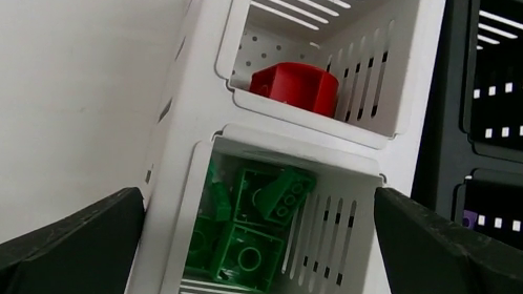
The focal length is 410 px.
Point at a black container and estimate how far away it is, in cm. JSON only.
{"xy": [468, 180], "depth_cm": 19.1}
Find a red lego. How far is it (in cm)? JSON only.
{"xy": [300, 85], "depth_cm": 21.8}
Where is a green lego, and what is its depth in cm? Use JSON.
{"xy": [249, 255], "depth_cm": 23.1}
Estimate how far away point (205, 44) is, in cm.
15.0
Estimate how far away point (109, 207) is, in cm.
12.3
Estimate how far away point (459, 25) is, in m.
0.194
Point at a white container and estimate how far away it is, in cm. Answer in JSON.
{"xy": [209, 117], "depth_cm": 15.0}
